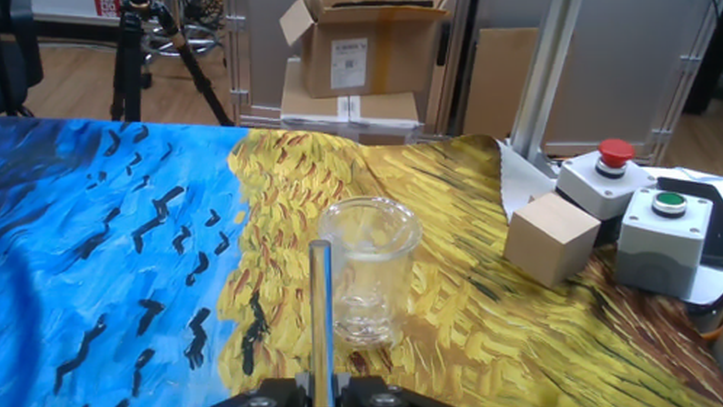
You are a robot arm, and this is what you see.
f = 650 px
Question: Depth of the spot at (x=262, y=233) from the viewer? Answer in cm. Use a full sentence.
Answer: From the viewpoint of this photo, the spot at (x=262, y=233) is 68.1 cm away.

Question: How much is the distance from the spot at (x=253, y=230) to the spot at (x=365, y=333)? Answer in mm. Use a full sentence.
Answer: The estimated distance from the spot at (x=365, y=333) to the spot at (x=253, y=230) is 188 mm.

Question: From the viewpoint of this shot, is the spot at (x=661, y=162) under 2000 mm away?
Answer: no

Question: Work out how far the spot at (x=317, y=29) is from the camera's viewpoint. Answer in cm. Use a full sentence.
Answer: The spot at (x=317, y=29) has a depth from the camera of 175.1 cm.

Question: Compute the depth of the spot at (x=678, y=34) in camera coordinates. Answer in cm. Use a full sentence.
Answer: The distance from the camera to the spot at (x=678, y=34) is 198.8 cm.

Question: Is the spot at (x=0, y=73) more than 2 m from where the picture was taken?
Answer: no

